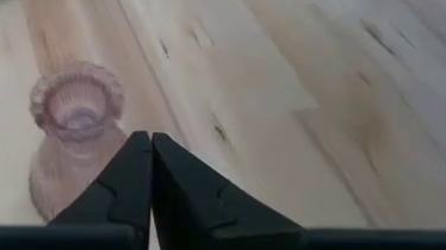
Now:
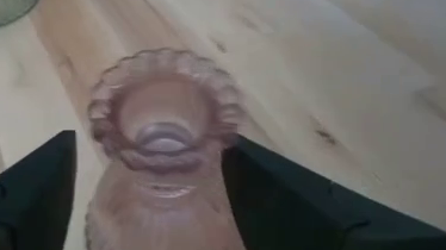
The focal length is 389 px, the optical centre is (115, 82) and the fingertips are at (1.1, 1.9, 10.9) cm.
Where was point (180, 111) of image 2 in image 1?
[93, 101]
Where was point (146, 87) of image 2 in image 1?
[72, 85]
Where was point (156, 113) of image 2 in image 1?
[78, 101]
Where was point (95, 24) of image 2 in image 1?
[72, 11]
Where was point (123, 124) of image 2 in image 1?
[54, 104]
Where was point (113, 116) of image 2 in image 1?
[49, 98]
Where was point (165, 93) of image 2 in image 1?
[85, 88]
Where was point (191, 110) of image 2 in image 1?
[99, 102]
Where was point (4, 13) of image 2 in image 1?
out of view
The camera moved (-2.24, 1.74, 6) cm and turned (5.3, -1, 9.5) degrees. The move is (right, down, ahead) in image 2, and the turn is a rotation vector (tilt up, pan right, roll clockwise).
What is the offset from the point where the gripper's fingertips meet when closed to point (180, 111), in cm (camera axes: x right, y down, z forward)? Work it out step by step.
Match in image 1: (93, 101)
Lens distortion: small
Without the rotation = (93, 101) rotated by (-5.3, 1, -9.5) degrees = (106, 140)
Disparity in x = 106 - 180 = -74 px
Pixels from centre = 106 - 115 = -9 px
Depth = (focal length * move right - pixels from centre * move ahead) / disparity = (389 * (-2.24) - (-9) * 6) / (-74) = (-871.36 - (-54)) / (-74) = -817.36 / (-74) = 11.0 cm
Right of the camera = (x - centre x) * depth / focal length = (180 - 115) * 11.0 / 389 = 1.8 cm
Down from the camera = (y - centre y) * depth / focal length = (111 - 82) * 11.0 / 389 = 0.8 cm
From the fingertips = (right, down, depth) - fingertips = (1.8, 0.8, 11.0) - (1.1, 1.9, 10.9) = (0.7, -1.1, 0.1) cm
Between the fingers? yes
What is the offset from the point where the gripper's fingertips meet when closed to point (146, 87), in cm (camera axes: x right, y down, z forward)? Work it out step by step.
Match in image 1: (72, 85)
Lens distortion: small
Without the rotation = (72, 85) rotated by (-5.3, 1, -9.5) degrees = (83, 127)
Disparity in x = 83 - 146 = -63 px
Pixels from centre = 83 - 115 = -32 px
Depth = (focal length * move right - pixels from centre * move ahead) / disparity = (389 * (-2.24) - (-32) * 6) / (-63) = (-871.36 - (-192)) / (-63) = -679.36 / (-63) = 10.8 cm
Right of the camera = (x - centre x) * depth / focal length = (146 - 115) * 10.8 / 389 = 0.9 cm
Down from the camera = (y - centre y) * depth / focal length = (87 - 82) * 10.8 / 389 = 0.1 cm
From the fingertips = (right, down, depth) - fingertips = (0.9, 0.1, 10.8) - (1.1, 1.9, 10.9) = (-0.2, -1.8, -0.1) cm
Between the fingers? maybe
